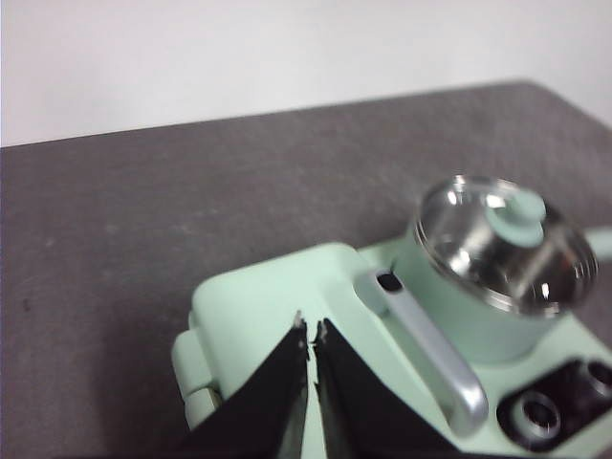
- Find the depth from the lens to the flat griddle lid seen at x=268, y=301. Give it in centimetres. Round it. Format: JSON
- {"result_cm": 36}
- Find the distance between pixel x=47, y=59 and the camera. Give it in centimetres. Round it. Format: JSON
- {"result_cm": 54}
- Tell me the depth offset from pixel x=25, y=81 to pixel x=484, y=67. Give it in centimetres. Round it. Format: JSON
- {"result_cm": 39}
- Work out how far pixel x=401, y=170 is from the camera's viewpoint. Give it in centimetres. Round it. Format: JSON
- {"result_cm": 68}
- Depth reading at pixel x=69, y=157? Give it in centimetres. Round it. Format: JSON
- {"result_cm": 59}
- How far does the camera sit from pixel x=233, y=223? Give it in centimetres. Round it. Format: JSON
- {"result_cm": 54}
